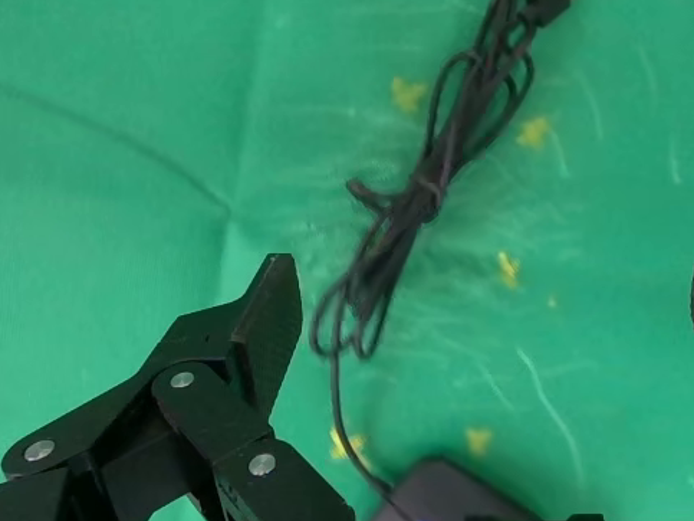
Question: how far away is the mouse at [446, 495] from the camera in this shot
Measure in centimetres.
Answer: Roughly 28.9 cm.

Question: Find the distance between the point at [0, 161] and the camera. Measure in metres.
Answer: I'd estimate 0.249 m.

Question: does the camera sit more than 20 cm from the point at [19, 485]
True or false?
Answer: false

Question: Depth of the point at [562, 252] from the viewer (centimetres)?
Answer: Somewhere near 27.6 cm.

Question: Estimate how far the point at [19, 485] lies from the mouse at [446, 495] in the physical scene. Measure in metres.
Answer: That's roughly 0.231 m.

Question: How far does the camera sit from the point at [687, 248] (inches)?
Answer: Estimated at 11.1 in.

